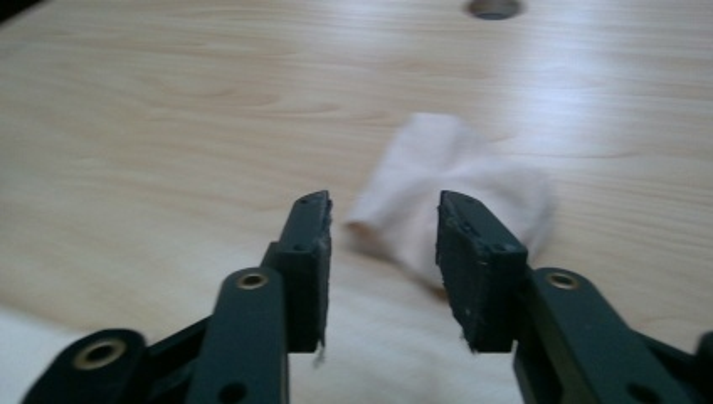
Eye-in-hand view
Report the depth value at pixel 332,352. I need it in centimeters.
about 15.5 cm
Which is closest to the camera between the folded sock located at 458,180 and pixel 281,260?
pixel 281,260
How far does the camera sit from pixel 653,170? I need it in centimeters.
about 19.3 cm
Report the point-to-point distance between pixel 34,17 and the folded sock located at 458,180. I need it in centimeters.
about 56.1 cm
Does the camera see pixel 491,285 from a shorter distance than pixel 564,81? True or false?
true
